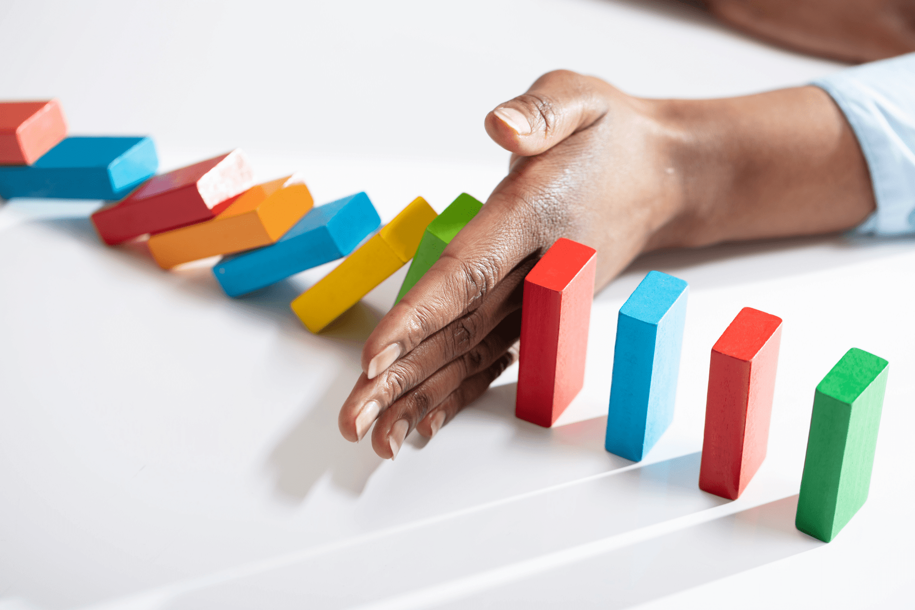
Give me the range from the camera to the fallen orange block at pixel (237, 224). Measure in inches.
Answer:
16.4 inches
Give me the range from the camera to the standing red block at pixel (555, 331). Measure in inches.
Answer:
13.9 inches
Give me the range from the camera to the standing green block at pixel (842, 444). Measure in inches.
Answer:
12.3 inches
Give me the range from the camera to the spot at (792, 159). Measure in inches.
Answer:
17.2 inches
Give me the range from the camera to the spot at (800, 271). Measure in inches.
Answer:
16.9 inches
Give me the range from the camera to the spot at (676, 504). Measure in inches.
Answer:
13.4 inches
